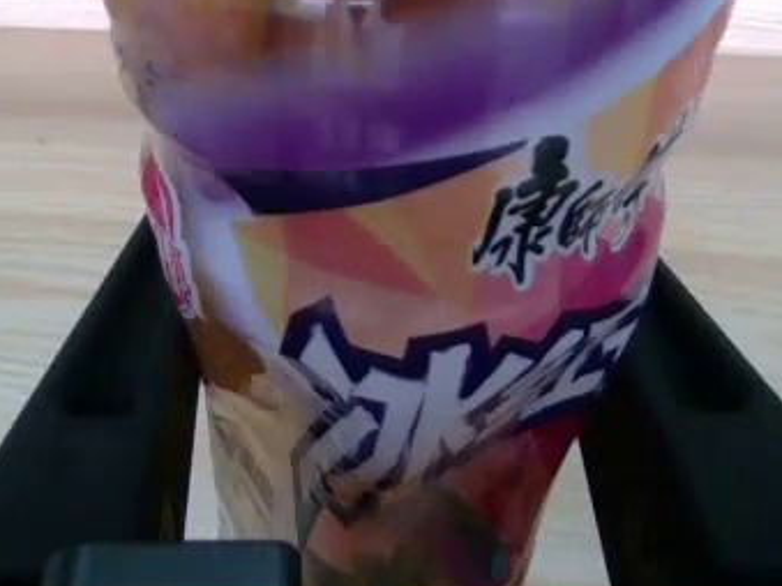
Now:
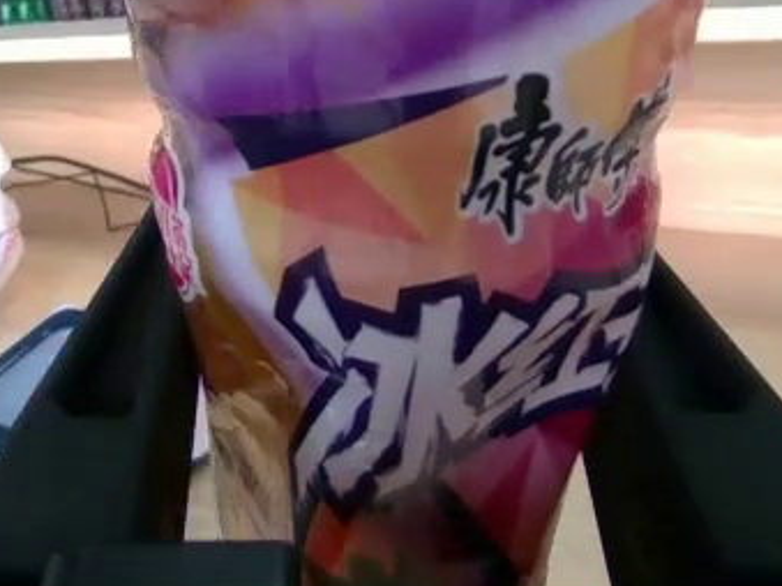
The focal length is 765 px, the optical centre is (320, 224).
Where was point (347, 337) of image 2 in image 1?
moved
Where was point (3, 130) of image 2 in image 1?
out of view
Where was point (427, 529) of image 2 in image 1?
on the gripper
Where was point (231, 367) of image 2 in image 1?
on the gripper
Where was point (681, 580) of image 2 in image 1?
on the gripper
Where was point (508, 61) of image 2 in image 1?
moved
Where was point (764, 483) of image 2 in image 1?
on the gripper
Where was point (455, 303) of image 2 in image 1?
moved
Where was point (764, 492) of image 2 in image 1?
on the gripper
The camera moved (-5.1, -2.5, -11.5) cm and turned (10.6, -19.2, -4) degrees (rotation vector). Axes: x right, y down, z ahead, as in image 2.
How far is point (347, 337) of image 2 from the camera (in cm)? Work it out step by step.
Same point in image 1: it moved, so can't triangulate
Depth ~ 7.5 cm
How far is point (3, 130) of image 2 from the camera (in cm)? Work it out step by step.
Same point in image 1: out of view, so can't triangulate
Depth ~ 87.6 cm
